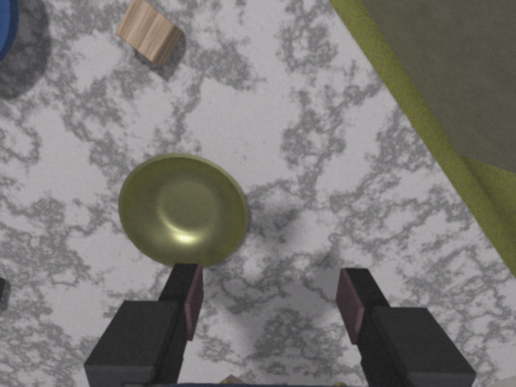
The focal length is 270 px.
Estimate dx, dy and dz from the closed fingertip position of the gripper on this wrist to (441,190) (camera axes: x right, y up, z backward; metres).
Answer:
(0.151, 0.053, -0.082)

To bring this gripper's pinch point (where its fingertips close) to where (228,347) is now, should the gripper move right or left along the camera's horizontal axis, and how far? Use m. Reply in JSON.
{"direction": "left", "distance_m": 0.040}

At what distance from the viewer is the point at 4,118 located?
8.14 inches

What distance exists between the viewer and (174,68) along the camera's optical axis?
19.5 centimetres

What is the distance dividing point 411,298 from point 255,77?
0.261 metres

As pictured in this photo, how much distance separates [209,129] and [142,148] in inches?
2.23

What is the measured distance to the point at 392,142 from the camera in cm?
21.7

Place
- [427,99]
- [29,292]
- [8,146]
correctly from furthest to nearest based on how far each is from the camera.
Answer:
1. [427,99]
2. [29,292]
3. [8,146]

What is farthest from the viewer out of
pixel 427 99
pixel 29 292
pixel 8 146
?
pixel 427 99

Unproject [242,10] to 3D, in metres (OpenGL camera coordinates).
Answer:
(-0.011, 0.123, -0.183)

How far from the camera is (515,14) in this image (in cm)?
46.4

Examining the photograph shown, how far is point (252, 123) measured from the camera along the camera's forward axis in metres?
0.211

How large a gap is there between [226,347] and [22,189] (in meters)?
0.250

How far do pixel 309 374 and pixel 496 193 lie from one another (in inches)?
47.13

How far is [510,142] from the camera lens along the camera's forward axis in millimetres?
717

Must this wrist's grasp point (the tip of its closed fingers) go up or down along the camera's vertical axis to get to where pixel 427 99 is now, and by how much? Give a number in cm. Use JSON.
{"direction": "up", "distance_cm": 37.2}

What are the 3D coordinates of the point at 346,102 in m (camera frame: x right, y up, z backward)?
(0.067, 0.069, -0.205)

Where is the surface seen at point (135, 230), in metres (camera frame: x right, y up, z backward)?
(-0.100, -0.031, -0.221)

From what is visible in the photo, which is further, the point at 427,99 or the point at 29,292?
the point at 427,99

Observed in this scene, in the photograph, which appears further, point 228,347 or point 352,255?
point 228,347

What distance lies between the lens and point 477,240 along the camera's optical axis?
0.253 meters

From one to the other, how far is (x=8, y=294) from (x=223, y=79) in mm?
298

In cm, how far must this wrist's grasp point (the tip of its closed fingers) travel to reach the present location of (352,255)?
13.5

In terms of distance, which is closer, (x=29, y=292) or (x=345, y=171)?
(x=345, y=171)

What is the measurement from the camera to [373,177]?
228 mm

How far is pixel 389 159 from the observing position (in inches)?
8.77

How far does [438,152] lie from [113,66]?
3.743ft
